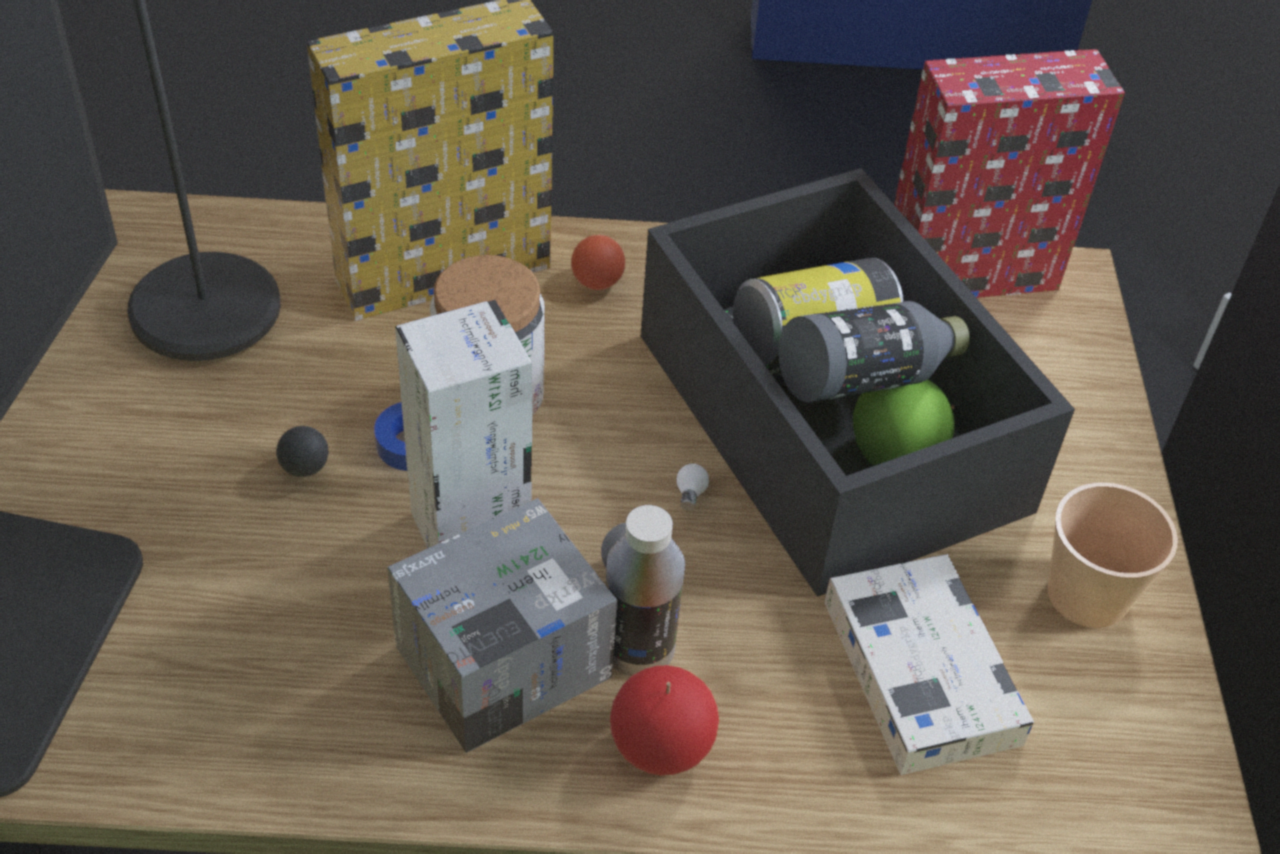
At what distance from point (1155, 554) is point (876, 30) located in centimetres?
194.0

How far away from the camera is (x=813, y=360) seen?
3.799 ft

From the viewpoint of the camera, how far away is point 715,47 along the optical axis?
9.848 feet

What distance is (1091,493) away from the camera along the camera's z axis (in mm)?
1173

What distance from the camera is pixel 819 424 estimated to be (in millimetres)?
1302

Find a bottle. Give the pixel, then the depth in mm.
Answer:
(866, 349), 1157 mm

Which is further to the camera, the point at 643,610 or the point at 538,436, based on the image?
the point at 538,436

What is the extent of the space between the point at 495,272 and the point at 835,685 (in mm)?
404

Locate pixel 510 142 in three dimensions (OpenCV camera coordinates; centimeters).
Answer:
(-10.5, -23.0, 129.5)

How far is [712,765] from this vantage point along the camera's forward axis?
1.088m

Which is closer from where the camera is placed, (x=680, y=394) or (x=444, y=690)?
(x=444, y=690)

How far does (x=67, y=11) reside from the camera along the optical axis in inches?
117.10

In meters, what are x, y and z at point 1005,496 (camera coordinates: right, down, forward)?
(0.277, 0.053, 1.211)

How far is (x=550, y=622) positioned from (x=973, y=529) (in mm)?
364

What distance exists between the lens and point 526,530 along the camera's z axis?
1.097 m

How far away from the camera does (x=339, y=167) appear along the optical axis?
1238mm

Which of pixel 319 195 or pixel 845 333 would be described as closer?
pixel 845 333

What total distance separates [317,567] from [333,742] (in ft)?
0.494
